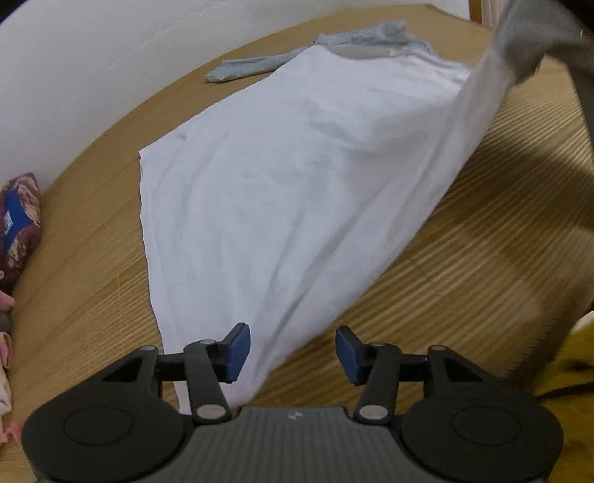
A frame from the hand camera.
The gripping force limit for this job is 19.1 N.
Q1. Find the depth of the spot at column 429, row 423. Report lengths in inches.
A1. 2.0 in

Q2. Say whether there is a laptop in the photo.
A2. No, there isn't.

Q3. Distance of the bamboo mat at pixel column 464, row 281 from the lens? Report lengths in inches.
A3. 6.6 in

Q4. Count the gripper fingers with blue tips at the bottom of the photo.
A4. There are two blue-tipped gripper fingers.

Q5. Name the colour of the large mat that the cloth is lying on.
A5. Brown or tan.

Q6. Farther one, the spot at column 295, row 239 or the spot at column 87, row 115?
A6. the spot at column 87, row 115

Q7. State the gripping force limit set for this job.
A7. 19.1 N

